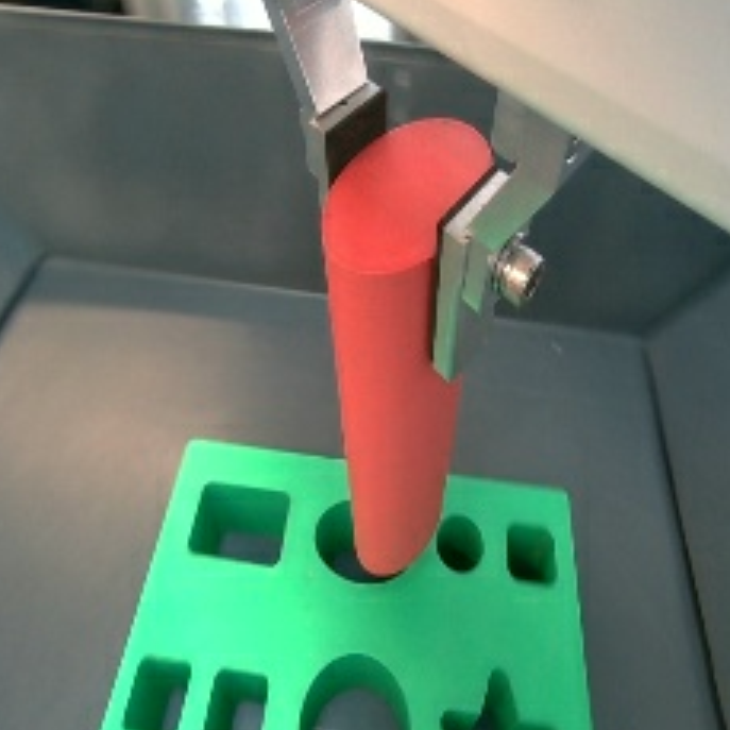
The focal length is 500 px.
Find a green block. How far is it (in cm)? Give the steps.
Location: (489, 616)
Endpoints: (135, 624), (578, 624)
Apparent size = 578 - 135 = 443 px
Actual size: about 23.1 cm
Distance from the camera = focal length * actual size / apparent size = 500 * 23.1 / 443 = 26.1 cm
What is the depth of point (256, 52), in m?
0.35
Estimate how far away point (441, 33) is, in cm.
8.5
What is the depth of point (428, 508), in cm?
19.8
